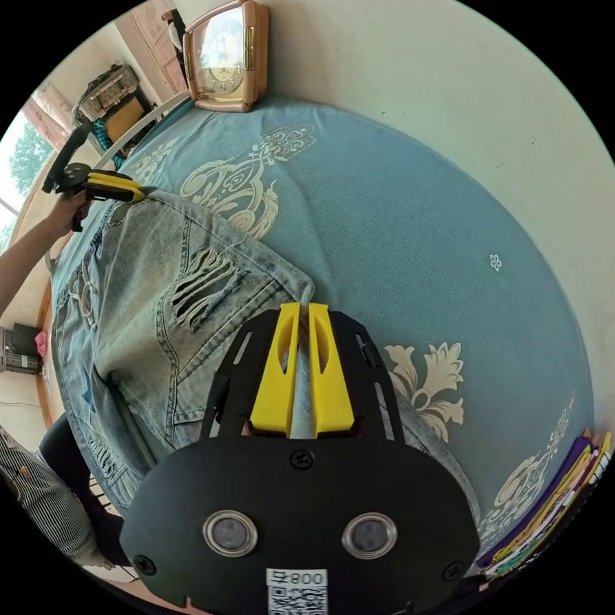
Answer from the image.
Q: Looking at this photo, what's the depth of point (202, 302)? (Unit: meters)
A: About 0.172 m.
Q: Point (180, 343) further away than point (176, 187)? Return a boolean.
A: False
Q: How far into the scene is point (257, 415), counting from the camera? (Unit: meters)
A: About 0.060 m.
